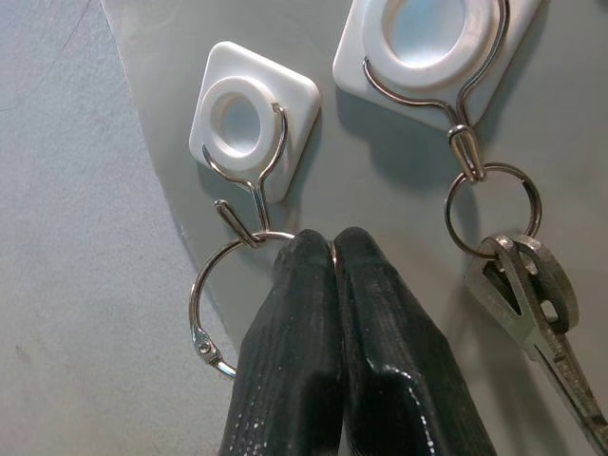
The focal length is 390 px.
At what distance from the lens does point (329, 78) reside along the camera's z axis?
0.108 metres

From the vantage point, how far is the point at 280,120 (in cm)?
10.8

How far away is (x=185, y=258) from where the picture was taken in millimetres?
151

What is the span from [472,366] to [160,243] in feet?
0.399

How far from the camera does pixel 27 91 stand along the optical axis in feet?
0.616

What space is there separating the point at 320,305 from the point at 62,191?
17.8 centimetres

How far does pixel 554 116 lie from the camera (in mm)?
85

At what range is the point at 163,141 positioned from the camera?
142mm

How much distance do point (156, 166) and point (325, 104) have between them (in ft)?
0.243

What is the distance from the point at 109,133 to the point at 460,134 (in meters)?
0.138

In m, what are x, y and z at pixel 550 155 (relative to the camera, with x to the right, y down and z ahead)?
(0.055, -0.016, 0.086)

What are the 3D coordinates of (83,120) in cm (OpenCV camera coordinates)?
(-9.7, -4.6, 16.9)

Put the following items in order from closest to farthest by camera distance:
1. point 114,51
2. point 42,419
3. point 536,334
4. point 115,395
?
point 536,334
point 114,51
point 115,395
point 42,419

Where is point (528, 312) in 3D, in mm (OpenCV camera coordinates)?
(47, 18, 81)

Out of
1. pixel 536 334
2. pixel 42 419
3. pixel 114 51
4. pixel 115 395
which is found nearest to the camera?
pixel 536 334

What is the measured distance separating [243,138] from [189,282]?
67 mm

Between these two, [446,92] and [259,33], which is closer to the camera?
[446,92]

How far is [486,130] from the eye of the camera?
0.091m

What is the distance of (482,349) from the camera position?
4.14 inches

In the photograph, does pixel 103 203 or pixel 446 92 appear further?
pixel 103 203

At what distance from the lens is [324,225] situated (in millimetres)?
120

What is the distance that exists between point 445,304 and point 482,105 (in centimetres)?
5.2

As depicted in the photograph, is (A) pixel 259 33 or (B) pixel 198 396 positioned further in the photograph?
(B) pixel 198 396
